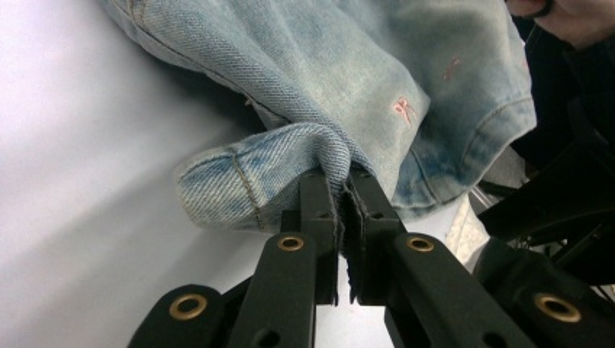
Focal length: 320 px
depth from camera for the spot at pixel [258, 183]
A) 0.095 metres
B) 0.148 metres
A)
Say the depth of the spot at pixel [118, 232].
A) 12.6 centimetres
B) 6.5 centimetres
A)
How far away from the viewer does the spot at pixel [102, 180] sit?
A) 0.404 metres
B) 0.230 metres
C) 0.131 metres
C)
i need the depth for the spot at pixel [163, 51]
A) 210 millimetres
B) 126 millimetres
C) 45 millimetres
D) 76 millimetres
B)
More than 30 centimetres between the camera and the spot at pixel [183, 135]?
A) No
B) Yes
A)
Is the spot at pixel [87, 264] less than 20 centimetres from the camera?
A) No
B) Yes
B)
